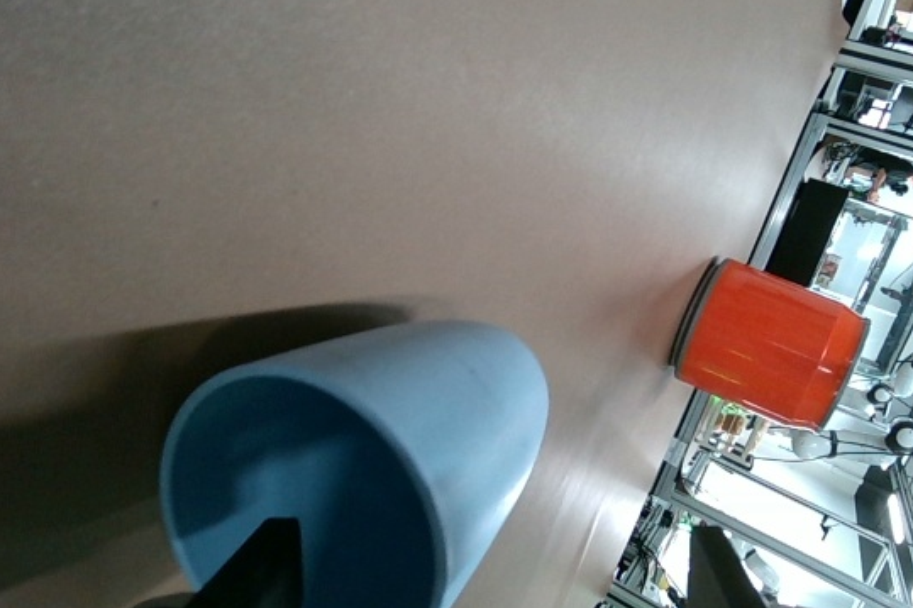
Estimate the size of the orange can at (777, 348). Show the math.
True size ~ 20.0 cm
Endpoints: (688, 310), (847, 379)
Size in pixels = sqrt((847 - 688)**2 + (379 - 310)**2) = 173 px
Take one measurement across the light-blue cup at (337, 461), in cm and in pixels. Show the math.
True size ~ 7.6 cm
Endpoints: (209, 379), (483, 554)
Size in pixels = sqrt((483 - 209)**2 + (554 - 379)**2) = 325 px
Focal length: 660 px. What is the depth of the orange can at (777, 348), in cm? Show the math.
Depth = focal length * true size / size in pixels = 660 * 20.0 / 173 = 76.3 cm
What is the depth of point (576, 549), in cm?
82.0
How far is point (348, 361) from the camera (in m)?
0.152
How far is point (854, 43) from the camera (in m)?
1.150
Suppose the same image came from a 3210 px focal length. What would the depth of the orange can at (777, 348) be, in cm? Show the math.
Depth = focal length * true size / size in pixels = 3210 * 20.0 / 173 = 371.1 cm
